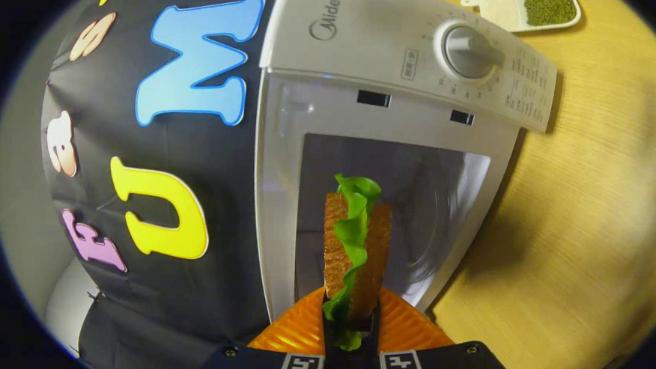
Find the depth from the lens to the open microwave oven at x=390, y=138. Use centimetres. 15.3 cm
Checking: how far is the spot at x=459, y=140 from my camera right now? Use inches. 6.3 in
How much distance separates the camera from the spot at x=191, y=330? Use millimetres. 635 mm
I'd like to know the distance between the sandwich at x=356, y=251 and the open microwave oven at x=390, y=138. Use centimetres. 8.9 cm
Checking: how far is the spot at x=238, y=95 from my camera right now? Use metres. 0.433 m
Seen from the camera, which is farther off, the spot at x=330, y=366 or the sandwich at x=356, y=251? the sandwich at x=356, y=251
